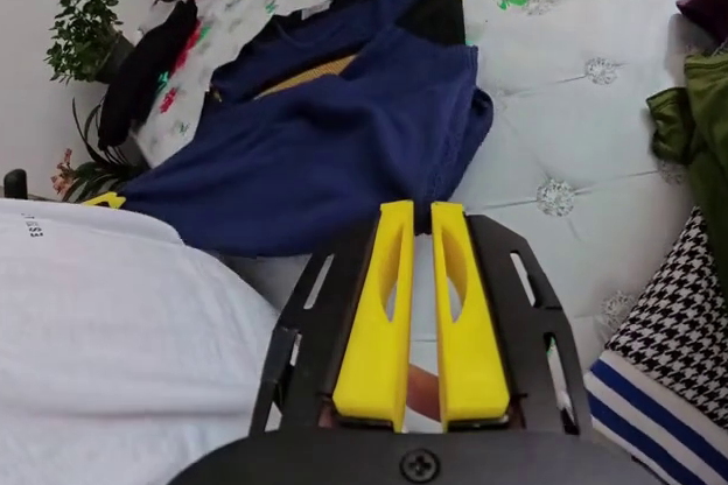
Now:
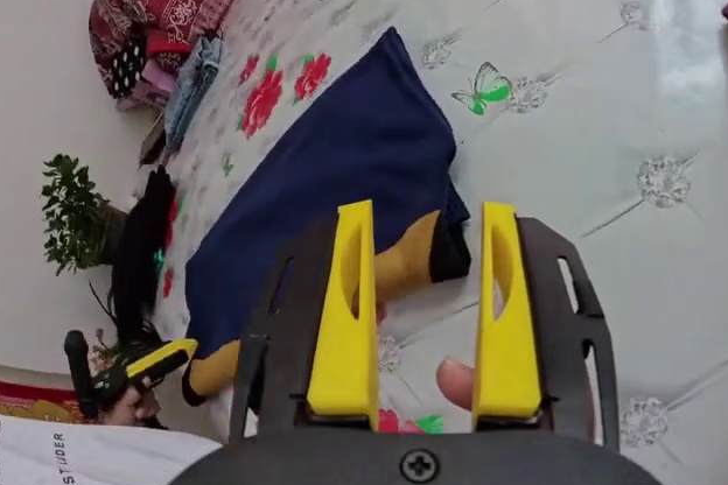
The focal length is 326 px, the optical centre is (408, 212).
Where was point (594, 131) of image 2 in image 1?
[569, 36]
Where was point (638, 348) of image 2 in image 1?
[563, 151]
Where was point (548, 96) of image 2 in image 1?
[550, 11]
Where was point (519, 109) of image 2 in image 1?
[529, 13]
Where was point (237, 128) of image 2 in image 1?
out of view
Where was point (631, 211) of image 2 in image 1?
[577, 80]
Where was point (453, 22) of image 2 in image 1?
out of view
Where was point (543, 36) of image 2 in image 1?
out of view
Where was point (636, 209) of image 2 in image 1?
[579, 79]
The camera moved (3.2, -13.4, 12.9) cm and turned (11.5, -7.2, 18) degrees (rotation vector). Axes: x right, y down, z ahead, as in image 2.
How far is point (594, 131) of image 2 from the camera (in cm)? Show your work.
Same point in image 1: (569, 36)
Lens distortion: too large to triangulate
Estimated depth ≈ 20.6 cm
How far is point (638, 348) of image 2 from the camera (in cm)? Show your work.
Same point in image 1: (563, 151)
Lens distortion: too large to triangulate
Estimated depth ≈ 15.8 cm
